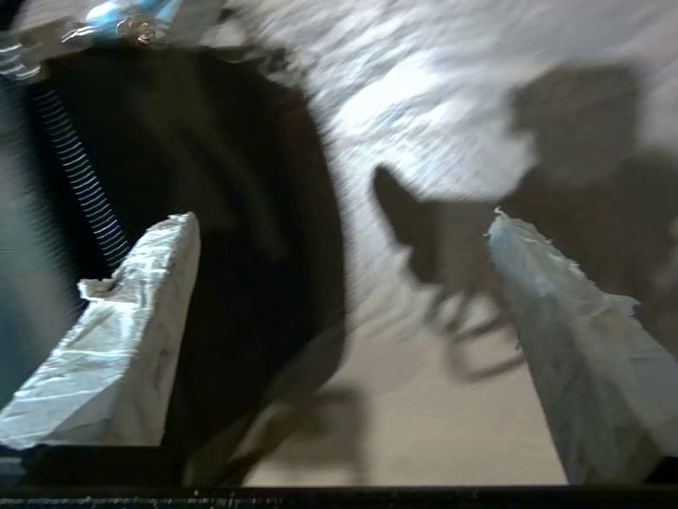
<question>checking depth order, the point at [460, 435] or the point at [611, 28] nearer the camera?</question>
<answer>the point at [611, 28]</answer>
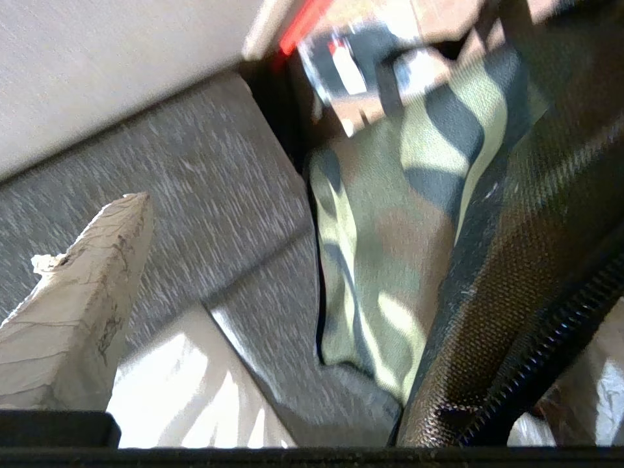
<question>checking depth order, the point at [86, 21] or the point at [154, 392] nearer the camera?</question>
<answer>the point at [86, 21]</answer>
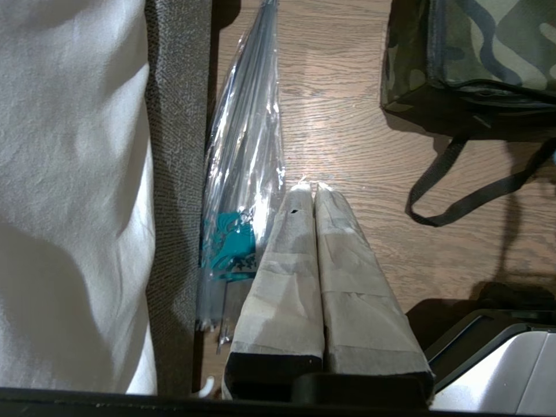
<question>checking depth order, the point at [152, 110] or the point at [368, 200] nearer the camera?</question>
<answer>the point at [152, 110]</answer>
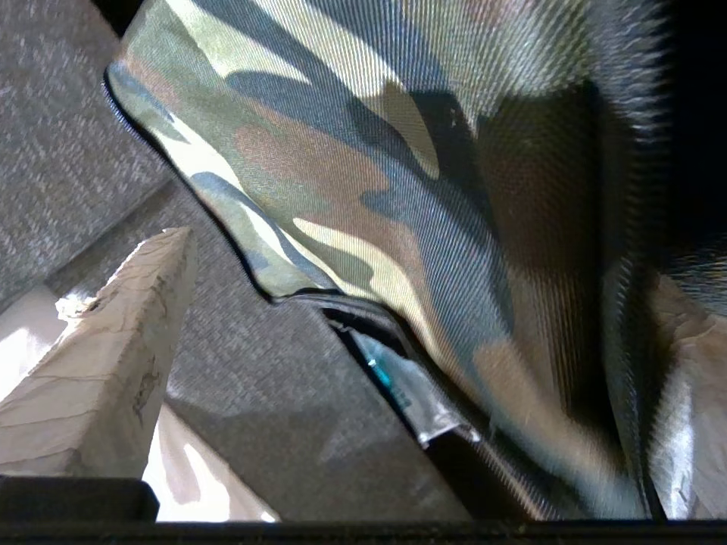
<question>checking depth order, the point at [132, 235] or the point at [258, 453] nearer the camera?</question>
<answer>the point at [132, 235]</answer>
